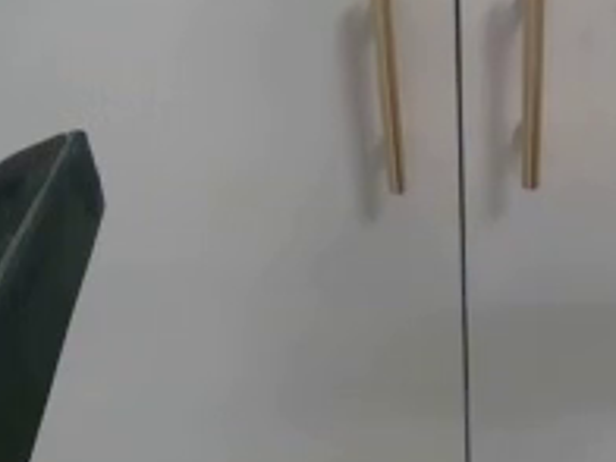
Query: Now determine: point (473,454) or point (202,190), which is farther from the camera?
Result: Point (473,454)
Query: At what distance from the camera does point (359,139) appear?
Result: ~0.584 m
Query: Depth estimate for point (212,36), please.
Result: ~0.540 m
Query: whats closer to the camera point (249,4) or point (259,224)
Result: Point (249,4)
